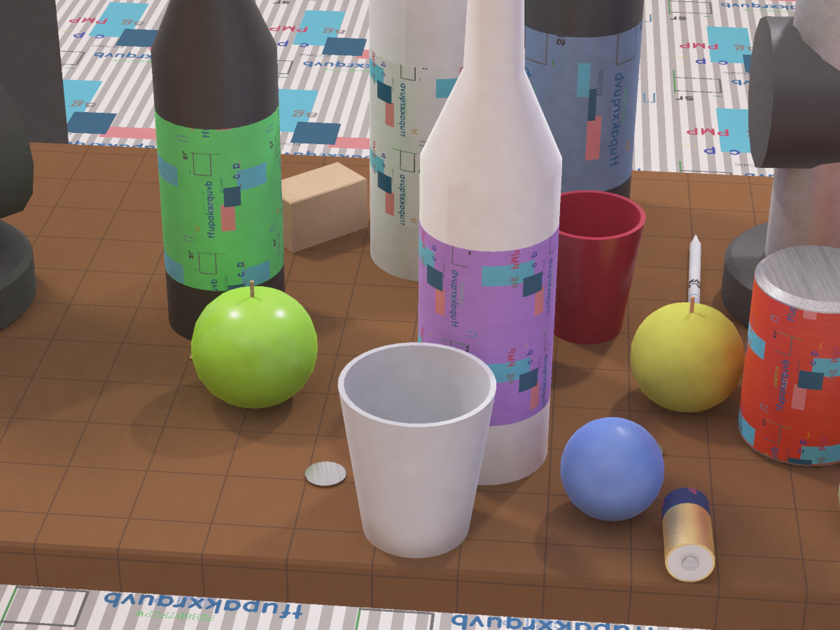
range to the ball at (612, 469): 100.1 centimetres
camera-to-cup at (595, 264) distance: 116.1 centimetres
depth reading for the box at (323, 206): 130.0 centimetres
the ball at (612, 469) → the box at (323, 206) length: 37.8 centimetres
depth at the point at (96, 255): 129.7 centimetres
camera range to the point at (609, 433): 101.0 centimetres
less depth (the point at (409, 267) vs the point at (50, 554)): the point at (50, 554)
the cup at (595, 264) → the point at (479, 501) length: 19.0 centimetres
